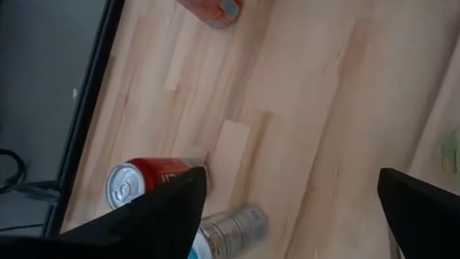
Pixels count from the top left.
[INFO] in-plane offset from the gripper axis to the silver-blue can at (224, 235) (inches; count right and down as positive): (-2.1, +5.0)
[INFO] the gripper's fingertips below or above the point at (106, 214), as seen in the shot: above
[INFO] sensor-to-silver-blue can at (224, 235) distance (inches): 10.5
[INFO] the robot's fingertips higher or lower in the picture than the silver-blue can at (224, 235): higher
